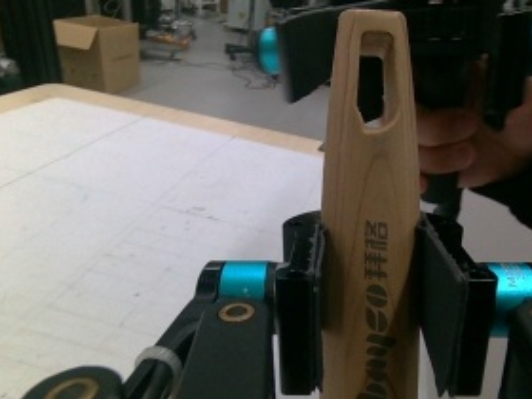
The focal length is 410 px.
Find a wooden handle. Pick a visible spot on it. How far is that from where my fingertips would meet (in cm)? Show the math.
Where the fingertips would meet: at (364, 255), depth ≈ 11.4 cm
Wooden handle: at (369, 396), depth ≈ 8.3 cm
Forward = object depth - fingertip depth = 8.3 - 11.4 = -3.1 cm
Right of the fingertips ≈ -0.1 cm
Down from the fingertips ≈ 2.7 cm
Total distance = √(forward² + right² + down²) = √((-3.1)² + (-0.1)² + 2.7²) = 4.1 cm
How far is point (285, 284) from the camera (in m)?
0.069
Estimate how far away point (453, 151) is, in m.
0.211
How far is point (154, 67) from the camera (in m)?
3.009
